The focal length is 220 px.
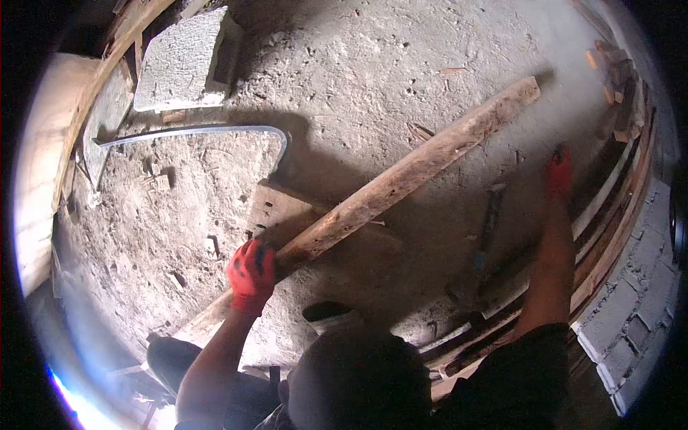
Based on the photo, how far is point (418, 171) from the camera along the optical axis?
1.011ft

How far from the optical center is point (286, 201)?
0.355m

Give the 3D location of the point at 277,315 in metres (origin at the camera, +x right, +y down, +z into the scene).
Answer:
(-0.191, 0.261, 0.513)

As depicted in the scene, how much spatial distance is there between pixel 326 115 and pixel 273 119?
0.308 ft

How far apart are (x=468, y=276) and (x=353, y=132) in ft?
1.412

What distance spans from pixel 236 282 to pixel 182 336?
1.381ft

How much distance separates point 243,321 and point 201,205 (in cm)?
25.8

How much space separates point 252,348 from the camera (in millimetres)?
571

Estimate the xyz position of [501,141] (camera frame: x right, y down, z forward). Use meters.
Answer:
(0.328, -0.162, 0.377)

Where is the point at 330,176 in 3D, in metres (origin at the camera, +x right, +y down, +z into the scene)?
(-0.036, -0.070, 0.388)

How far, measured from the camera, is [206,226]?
16.18 inches

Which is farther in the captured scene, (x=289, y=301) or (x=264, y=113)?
(x=289, y=301)

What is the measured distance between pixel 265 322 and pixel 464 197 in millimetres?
586

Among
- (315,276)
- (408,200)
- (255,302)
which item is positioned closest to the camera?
(255,302)

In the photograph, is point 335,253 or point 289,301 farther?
point 289,301

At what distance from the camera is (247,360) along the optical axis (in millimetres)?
598

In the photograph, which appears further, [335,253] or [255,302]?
[335,253]

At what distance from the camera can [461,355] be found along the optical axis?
501 mm

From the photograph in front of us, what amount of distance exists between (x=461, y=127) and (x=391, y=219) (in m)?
0.216

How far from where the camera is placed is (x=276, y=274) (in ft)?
1.169

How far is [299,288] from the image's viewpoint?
1.572 feet

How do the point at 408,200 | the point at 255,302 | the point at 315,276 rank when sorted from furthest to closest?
the point at 315,276
the point at 408,200
the point at 255,302

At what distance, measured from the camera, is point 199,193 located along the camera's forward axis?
381 millimetres
